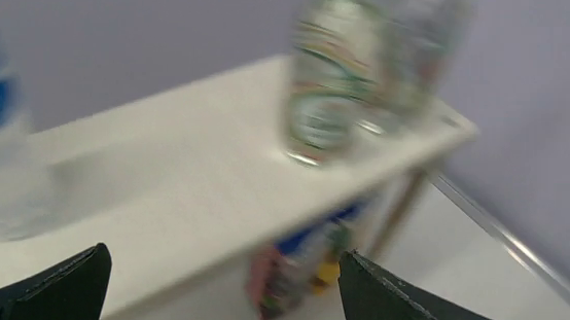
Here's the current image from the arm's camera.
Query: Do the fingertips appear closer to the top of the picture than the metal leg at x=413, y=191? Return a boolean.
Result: False
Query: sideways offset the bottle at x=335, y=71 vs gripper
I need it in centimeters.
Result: right: 7.0
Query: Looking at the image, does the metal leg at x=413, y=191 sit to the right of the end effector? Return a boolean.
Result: True
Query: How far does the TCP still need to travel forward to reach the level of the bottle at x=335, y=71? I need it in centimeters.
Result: 16.8
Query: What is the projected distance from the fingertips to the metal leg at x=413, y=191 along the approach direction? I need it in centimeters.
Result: 23.7
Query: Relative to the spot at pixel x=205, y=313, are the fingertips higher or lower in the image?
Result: Higher
